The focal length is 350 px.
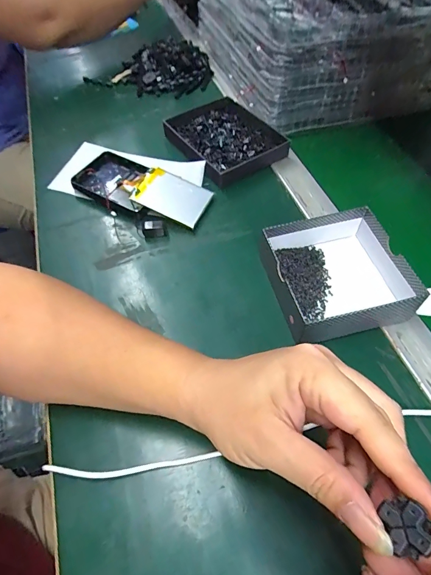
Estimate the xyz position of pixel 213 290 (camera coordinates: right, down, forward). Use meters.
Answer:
(-0.002, 0.003, 0.351)

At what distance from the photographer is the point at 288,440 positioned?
0.609 feet

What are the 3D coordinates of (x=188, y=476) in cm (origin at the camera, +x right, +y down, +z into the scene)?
(-2.0, 13.9, 26.0)

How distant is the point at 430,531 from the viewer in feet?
0.492

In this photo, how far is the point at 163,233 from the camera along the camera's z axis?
1.281 feet

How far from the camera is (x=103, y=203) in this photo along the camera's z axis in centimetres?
41.3

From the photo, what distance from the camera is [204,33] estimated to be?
618mm

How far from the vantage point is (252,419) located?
0.627 ft

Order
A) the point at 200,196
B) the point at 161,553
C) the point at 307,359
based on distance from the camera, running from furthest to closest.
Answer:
1. the point at 200,196
2. the point at 161,553
3. the point at 307,359

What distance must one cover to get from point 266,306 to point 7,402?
1.767 feet

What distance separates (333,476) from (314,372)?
0.161 ft

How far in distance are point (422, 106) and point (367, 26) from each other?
0.590 feet

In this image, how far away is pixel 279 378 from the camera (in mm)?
193

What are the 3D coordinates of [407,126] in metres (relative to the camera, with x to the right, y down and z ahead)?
(0.306, -0.257, 0.563)

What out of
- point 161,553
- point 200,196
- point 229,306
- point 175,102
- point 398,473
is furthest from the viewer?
point 175,102

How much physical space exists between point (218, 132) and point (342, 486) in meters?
0.448

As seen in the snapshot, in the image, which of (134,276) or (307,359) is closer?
(307,359)

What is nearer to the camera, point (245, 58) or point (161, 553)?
point (161, 553)

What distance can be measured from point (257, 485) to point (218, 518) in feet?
0.114

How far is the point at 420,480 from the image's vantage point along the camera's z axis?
159 millimetres

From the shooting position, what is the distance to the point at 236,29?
51.2 centimetres

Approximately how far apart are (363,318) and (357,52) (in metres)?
0.355

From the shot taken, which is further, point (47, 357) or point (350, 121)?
point (350, 121)
